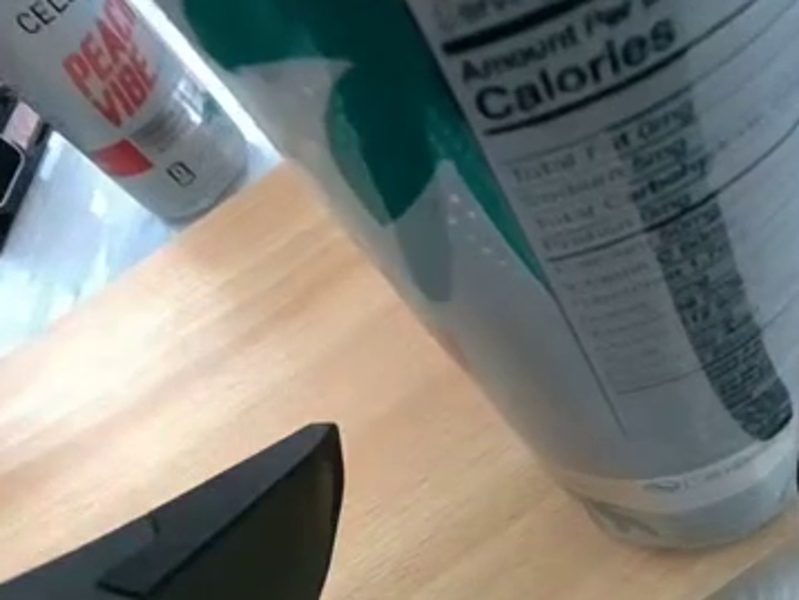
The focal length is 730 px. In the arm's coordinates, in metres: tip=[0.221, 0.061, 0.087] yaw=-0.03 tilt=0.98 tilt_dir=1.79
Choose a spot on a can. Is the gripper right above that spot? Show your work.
Can: pixel (25, 1)
Where the gripper would land: (641, 556)
Error right in the picture ≈ -0.173 m
Error up in the picture ≈ 0.182 m
Picture right, in the arm's axes = (cos(yaw), sin(yaw)) = (cos(-0.03), sin(-0.03)) = (1.000, -0.030)
Picture up, in the arm's axes = (-sin(yaw), cos(yaw)) = (0.030, 1.000)
Move = error right × picture right + error up × picture up = -0.173 × (1.000, -0.030) + 0.182 × (0.030, 1.000) = (-0.168, 0.187) m
Goal = tip + move = (0.221, 0.061) + (-0.168, 0.187) = (0.053, 0.248) m
Length of the move = √((-0.168)² + 0.187²) = 0.251 m
Lined up (within 0.02 m)? 0.251 ≥ 0.02, so no
